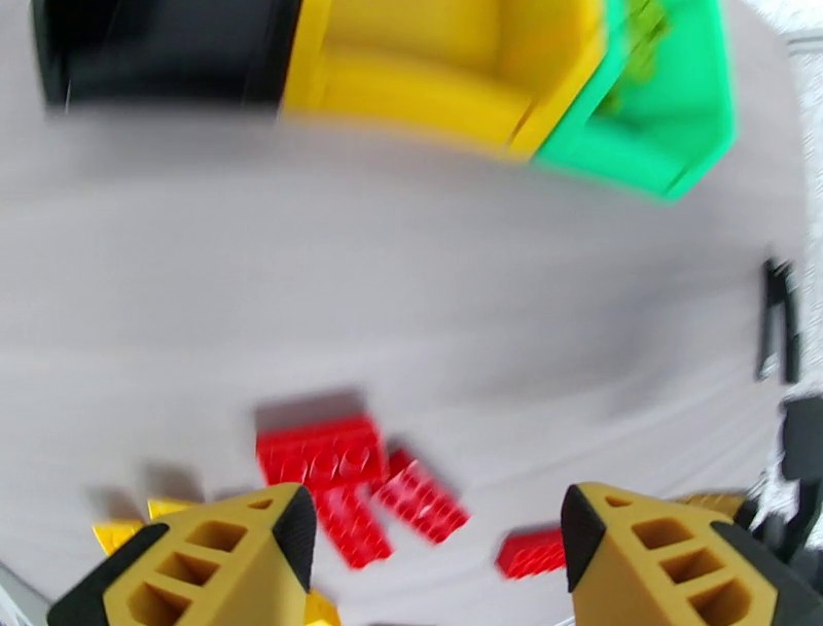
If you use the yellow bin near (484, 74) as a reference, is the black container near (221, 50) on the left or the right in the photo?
left
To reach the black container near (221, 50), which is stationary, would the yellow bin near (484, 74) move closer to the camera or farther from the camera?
closer
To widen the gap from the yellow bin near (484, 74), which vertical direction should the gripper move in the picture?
down
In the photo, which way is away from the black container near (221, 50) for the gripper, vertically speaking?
down
